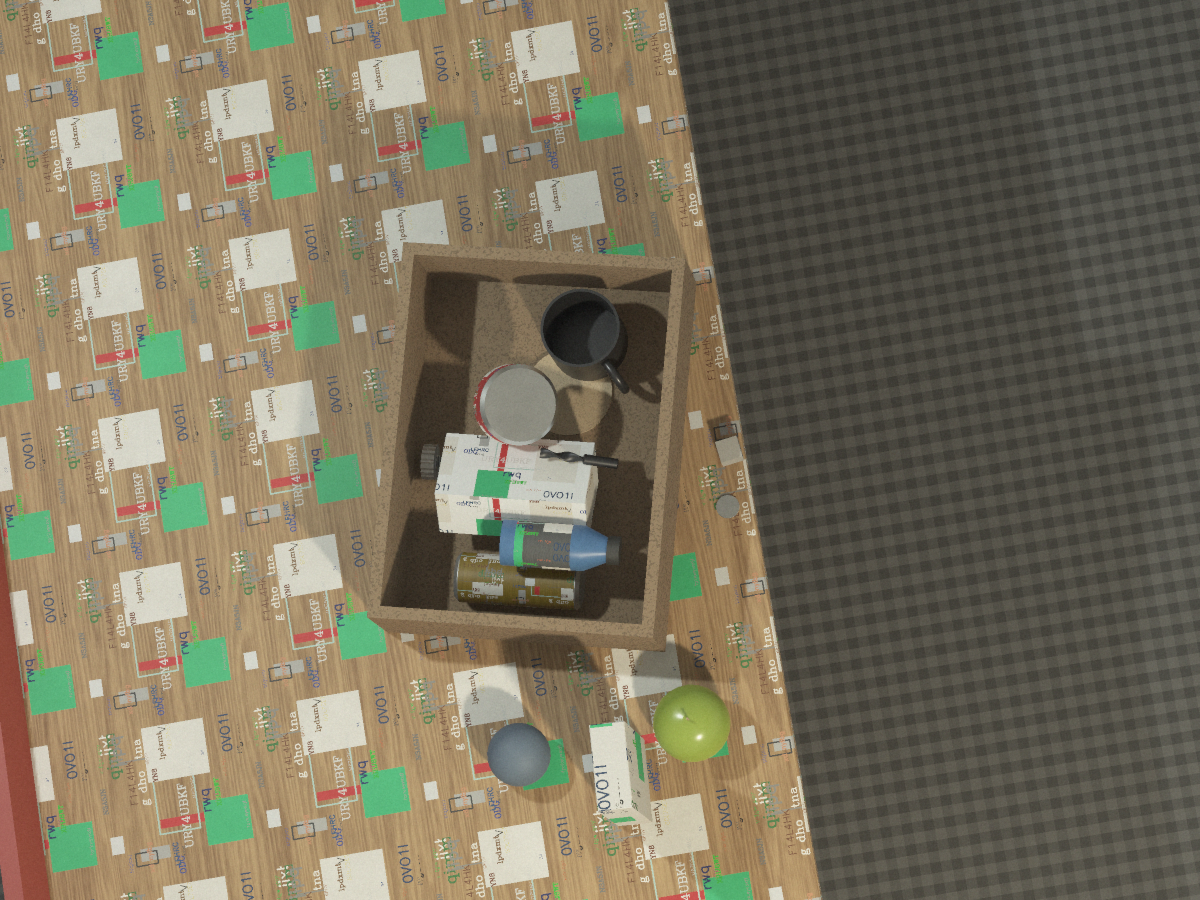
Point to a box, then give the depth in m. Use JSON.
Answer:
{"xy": [512, 484], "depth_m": 4.135}

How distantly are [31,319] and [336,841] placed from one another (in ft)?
2.199

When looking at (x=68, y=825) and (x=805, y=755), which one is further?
(x=805, y=755)

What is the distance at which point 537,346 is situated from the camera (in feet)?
13.998

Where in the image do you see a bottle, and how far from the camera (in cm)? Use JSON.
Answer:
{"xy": [556, 546], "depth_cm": 411.2}

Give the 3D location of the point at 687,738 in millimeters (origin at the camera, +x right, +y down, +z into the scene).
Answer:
(91, 299, 4105)

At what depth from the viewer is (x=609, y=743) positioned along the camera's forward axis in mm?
3999

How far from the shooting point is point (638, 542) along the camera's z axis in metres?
4.216

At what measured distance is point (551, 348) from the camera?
13.911ft

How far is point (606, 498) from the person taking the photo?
4.228 meters

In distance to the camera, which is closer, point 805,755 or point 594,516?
point 594,516

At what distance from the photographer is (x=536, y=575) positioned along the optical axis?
4.169 meters

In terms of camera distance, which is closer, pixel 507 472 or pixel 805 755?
pixel 507 472

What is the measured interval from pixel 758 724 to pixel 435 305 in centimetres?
57.5

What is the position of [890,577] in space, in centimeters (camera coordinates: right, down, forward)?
(35.2, 15.4, 480.5)

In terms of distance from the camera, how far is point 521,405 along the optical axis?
4.136 metres

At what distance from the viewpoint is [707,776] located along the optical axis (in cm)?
416.6

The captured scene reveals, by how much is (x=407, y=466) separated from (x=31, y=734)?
0.500 meters

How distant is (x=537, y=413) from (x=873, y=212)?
34.84 inches
